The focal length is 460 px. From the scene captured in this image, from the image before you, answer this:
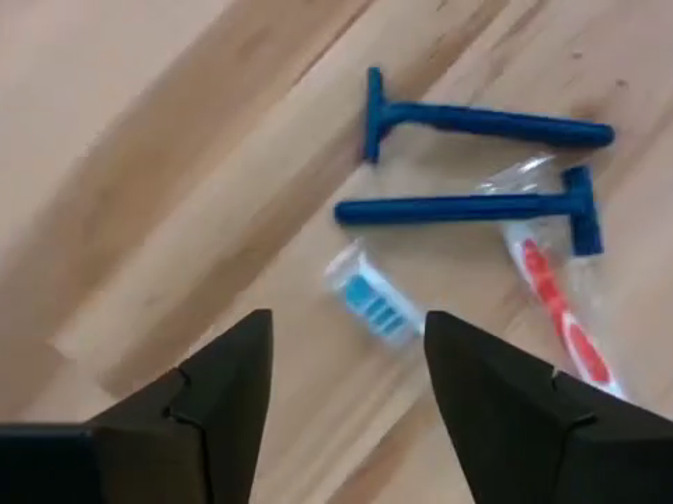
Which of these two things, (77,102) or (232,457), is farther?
(77,102)

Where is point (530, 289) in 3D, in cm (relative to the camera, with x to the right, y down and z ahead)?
(8.8, 1.7, 21.3)

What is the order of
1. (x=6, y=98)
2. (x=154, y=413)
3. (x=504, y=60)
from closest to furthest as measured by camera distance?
(x=154, y=413) < (x=6, y=98) < (x=504, y=60)

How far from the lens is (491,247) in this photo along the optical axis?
0.691 ft

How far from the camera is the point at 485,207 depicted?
195mm

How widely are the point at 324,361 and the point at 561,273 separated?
11.5cm

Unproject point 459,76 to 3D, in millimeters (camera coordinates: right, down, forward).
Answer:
(55, -79, 208)

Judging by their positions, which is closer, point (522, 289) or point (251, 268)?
point (251, 268)

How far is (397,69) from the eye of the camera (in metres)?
0.204

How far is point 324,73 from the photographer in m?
0.198

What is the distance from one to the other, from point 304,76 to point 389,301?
0.104 m

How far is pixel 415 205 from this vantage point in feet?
0.636

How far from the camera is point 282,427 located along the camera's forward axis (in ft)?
0.638

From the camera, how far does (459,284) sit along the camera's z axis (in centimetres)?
20.8

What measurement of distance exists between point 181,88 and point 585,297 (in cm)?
20.4

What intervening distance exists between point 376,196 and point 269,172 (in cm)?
4.8

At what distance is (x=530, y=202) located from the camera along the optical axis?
19.7 cm

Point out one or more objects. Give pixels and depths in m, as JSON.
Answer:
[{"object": "wrapped blue-bristled toothbrush", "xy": [375, 300], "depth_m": 0.196}]
